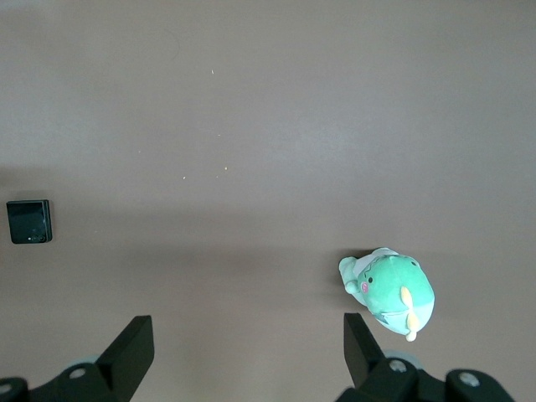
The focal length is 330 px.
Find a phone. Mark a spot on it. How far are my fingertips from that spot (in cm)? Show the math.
Where the fingertips would meet: pixel (248, 320), depth: about 16.4 cm
Phone: pixel (30, 221), depth: about 61.7 cm
Forward = object depth - fingertip depth = 61.7 - 16.4 = 45.3 cm
Right of the fingertips: about -45.0 cm
Down from the fingertips: about -2.3 cm
Straight-line distance = sqrt(forward^2 + right^2 + down^2) = sqrt(45.3^2 + (-45.0)^2 + (-2.3)^2) = 63.9 cm
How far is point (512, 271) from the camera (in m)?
0.614
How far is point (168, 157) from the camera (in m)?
0.614
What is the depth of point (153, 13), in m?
0.587
